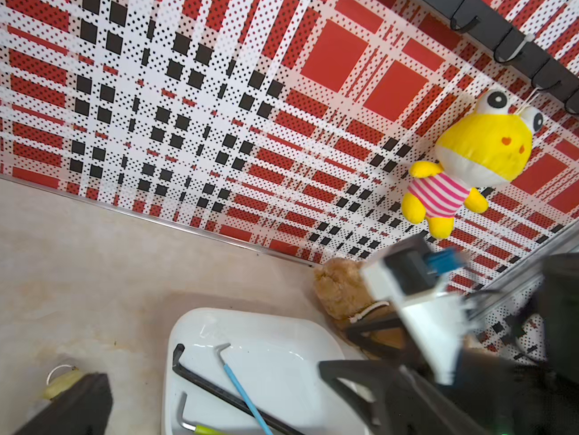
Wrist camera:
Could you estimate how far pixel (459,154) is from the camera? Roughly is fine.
48 cm

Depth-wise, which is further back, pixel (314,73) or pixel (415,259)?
pixel (314,73)

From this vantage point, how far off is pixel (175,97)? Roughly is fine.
42 cm

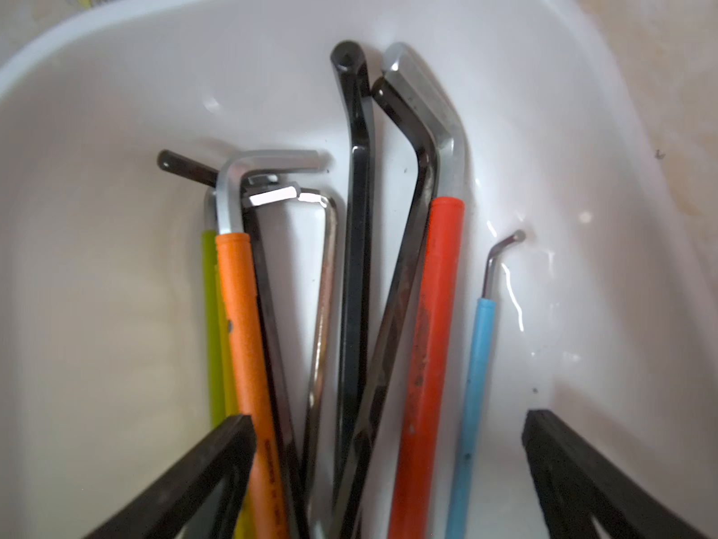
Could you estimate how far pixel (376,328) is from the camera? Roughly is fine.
13 cm

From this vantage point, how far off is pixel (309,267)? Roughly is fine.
14 cm

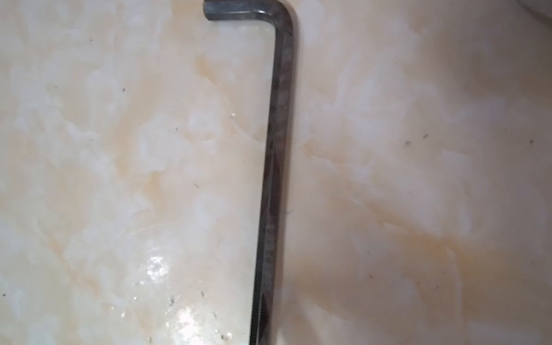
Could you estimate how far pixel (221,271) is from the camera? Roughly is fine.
13 cm

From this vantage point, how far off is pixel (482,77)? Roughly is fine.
13 cm

